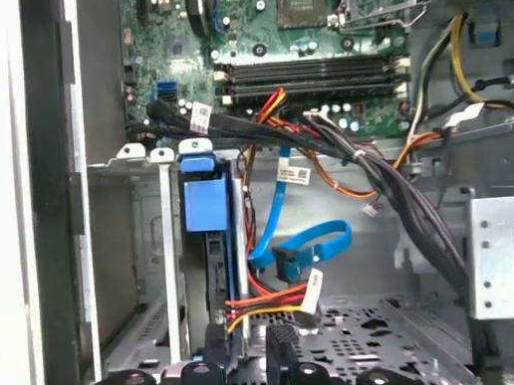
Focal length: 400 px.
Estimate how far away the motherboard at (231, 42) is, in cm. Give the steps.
Physical size ≈ 24.3 cm
Endpoints: (123, 42), (406, 42)
Apparent size = 406 - 123 = 283 px
Distance = focal length · physical size / apparent size = 400 · 24.3 / 283 = 34.3 cm
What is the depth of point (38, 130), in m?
0.193
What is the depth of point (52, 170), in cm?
19.3
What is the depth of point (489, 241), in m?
0.193
